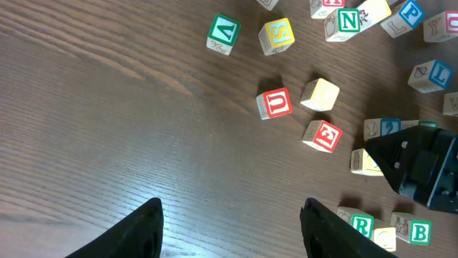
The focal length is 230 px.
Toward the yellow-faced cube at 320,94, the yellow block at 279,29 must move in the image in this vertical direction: down.
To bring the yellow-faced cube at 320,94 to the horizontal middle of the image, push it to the left.
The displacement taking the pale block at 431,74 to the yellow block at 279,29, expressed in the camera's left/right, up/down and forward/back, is 8.0 inches to the left, 1.8 inches up and 1.2 inches back.
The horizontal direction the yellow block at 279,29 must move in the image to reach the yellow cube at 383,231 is right.
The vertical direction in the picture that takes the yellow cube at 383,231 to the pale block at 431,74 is up.
